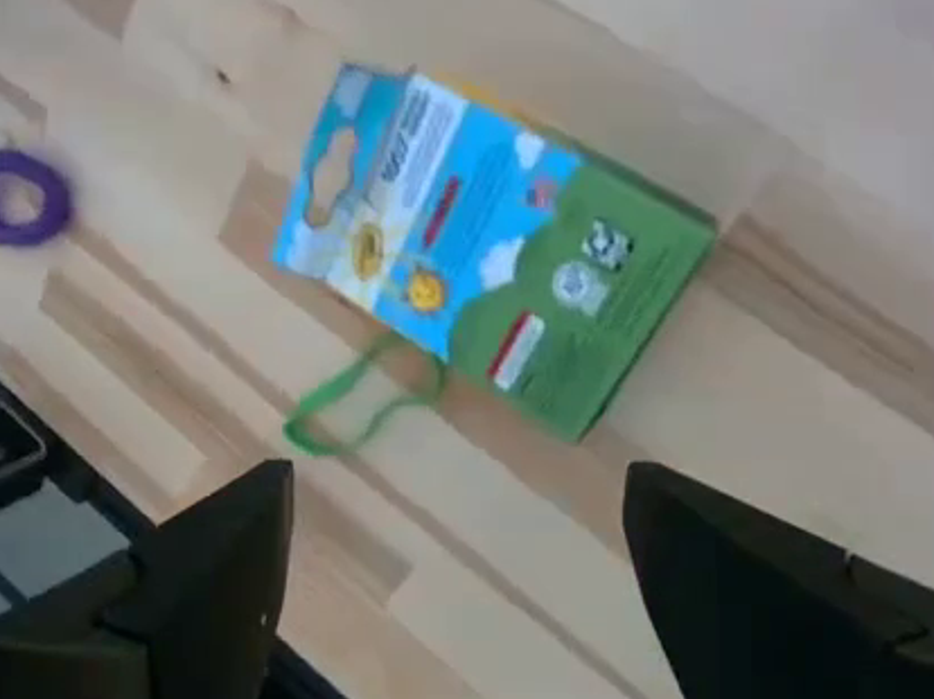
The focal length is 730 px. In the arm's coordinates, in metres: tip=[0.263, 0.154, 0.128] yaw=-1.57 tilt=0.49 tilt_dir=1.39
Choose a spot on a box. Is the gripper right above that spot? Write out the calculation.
Box: at (517, 255)
Spot straight below the gripper: (610, 338)
Error right in the picture ≈ -0.028 m
Error up in the picture ≈ 0.021 m
Picture right, in the arm's axes = (cos(yaw), sin(yaw)) = (cos(-1.57), sin(-1.57)) = (0.001, -1.000)
Picture up, in the arm's axes = (-sin(yaw), cos(yaw)) = (1.000, 0.001)
Move = error right × picture right + error up × picture up = -0.028 × (0.001, -1.000) + 0.021 × (1.000, 0.001) = (0.021, 0.028) m
Target = tip + move = (0.263, 0.154) + (0.021, 0.028) = (0.284, 0.182) m
Distance to move = √(0.021² + 0.028²) = 0.035 m
Lined up (within 0.02 m)? 0.035 ≥ 0.02, so no
